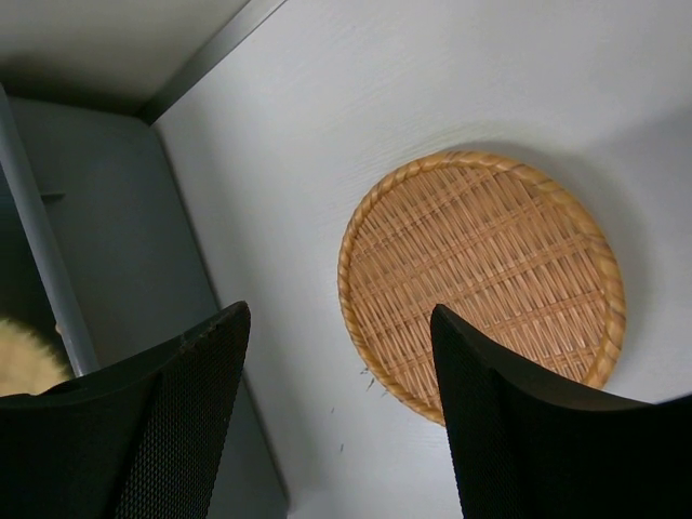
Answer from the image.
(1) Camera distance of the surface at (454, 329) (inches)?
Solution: 4.5 in
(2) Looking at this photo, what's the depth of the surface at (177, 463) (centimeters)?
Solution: 9.0 cm
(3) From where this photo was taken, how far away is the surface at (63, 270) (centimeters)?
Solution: 30.2 cm
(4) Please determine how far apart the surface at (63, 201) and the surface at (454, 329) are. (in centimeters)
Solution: 33.0 cm
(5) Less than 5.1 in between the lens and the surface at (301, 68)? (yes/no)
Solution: no
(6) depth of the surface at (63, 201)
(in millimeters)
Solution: 321 mm
